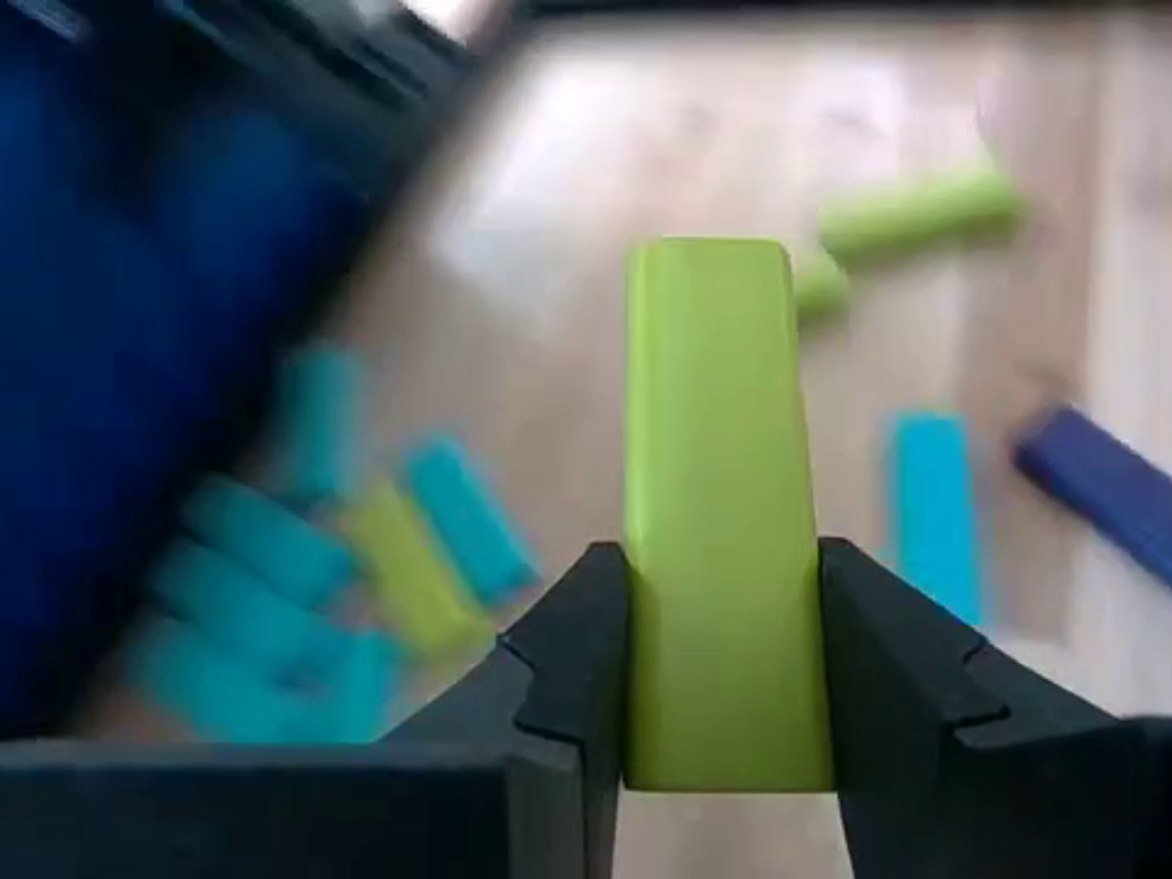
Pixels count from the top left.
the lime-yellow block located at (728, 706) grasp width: 2.3 cm
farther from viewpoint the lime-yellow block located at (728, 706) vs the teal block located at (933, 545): the teal block
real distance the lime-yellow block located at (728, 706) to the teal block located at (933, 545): 17.3 cm
